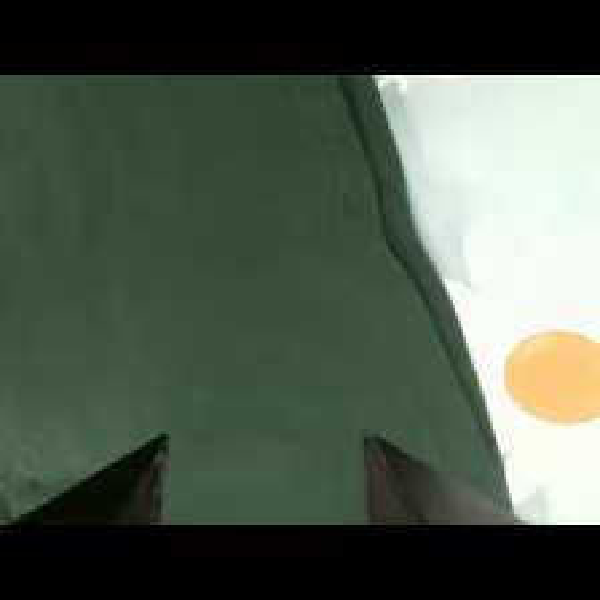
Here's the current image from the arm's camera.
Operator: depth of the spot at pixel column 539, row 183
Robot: 19.9 cm
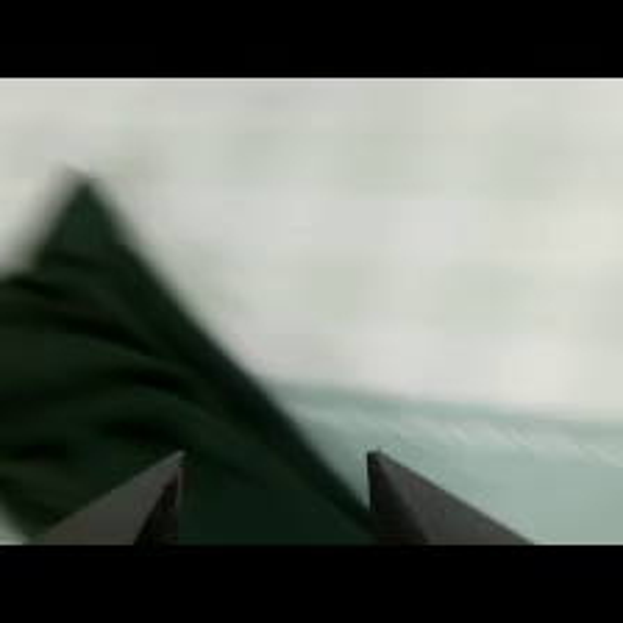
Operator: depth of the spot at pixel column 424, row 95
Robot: 34.9 cm
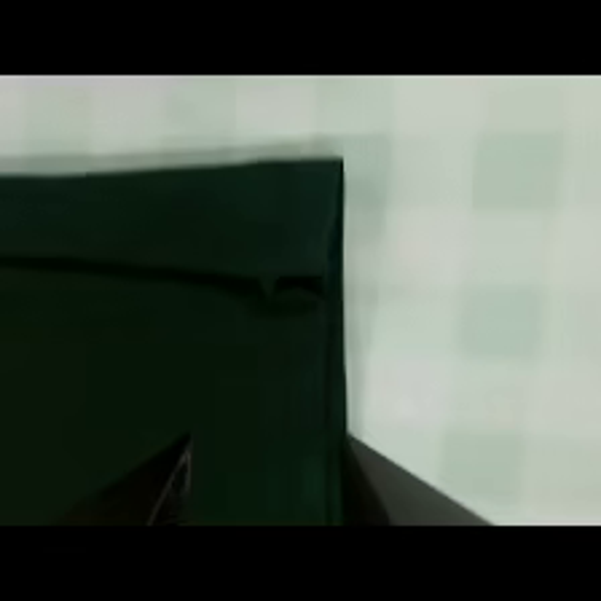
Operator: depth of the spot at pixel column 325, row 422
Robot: 31.2 cm
